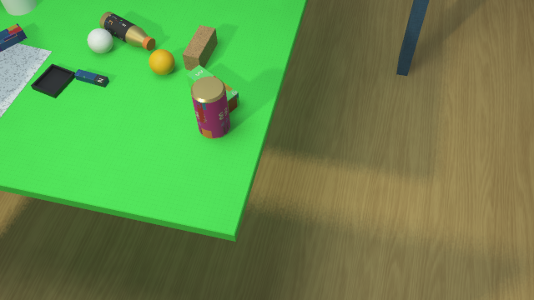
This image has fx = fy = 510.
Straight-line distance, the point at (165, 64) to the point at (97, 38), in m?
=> 0.178 meters.
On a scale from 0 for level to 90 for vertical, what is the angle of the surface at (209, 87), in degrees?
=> 0°.
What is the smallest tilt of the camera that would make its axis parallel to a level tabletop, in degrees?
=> 55°.
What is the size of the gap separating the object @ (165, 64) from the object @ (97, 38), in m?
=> 0.109 meters.
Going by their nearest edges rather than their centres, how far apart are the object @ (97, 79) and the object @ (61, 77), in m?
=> 0.006 meters.
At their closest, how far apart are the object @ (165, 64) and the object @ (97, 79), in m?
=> 0.095 meters.
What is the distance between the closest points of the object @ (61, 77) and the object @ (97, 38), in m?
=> 0.067 meters.
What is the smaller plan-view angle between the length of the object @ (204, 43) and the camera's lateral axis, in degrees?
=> 71°.
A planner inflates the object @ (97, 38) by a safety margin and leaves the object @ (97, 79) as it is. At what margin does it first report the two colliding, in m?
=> 0.056 meters.
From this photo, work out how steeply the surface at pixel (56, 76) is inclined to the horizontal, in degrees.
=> 0°.
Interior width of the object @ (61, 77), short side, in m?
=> 0.055 meters.
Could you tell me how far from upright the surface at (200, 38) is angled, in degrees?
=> 90°.
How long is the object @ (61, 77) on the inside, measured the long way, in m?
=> 0.064 meters.
